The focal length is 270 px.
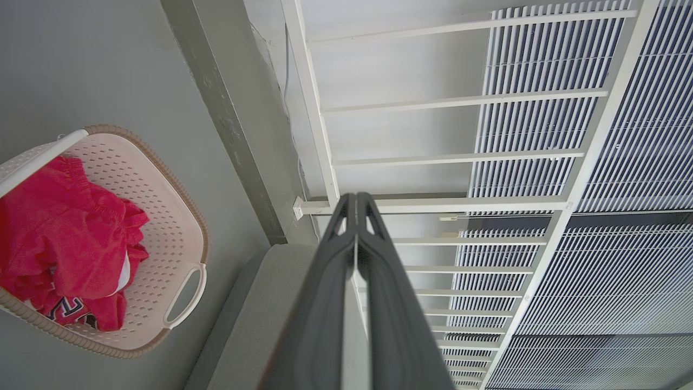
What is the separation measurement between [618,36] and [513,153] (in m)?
0.366

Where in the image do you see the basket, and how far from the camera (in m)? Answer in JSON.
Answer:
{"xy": [167, 217], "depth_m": 0.447}

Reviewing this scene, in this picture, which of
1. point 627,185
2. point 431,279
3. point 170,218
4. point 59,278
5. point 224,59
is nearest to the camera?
point 59,278

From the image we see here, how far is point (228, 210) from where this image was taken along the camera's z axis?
74.6cm

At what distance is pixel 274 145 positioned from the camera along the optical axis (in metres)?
0.893

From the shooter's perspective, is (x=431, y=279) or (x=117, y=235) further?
(x=431, y=279)

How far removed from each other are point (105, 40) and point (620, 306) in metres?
1.990

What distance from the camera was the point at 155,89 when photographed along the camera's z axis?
0.525 m

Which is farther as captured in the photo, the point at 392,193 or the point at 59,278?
the point at 392,193

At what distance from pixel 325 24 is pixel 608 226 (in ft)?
4.105

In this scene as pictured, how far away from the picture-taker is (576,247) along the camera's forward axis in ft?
3.242

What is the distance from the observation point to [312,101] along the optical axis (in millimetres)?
767

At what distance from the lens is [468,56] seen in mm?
858

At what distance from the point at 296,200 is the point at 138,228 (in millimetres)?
641

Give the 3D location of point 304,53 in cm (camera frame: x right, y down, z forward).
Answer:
(-10.5, -35.0, 69.4)

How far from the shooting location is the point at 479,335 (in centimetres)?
134.7

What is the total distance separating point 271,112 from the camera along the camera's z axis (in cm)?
88.1

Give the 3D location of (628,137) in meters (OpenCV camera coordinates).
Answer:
(0.898, -0.151, 0.783)
